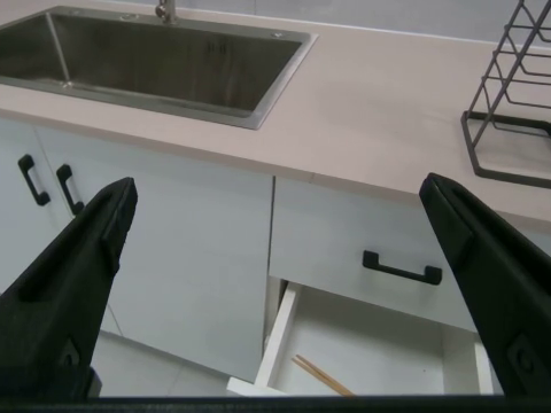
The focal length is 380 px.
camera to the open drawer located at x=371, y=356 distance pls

~723 mm.

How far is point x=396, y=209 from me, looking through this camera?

~478 mm.

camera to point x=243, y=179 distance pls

~509 mm.

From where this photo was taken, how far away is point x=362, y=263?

~527 mm.

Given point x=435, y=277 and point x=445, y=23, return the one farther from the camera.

Point x=445, y=23.

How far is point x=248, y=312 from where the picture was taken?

~710 mm.

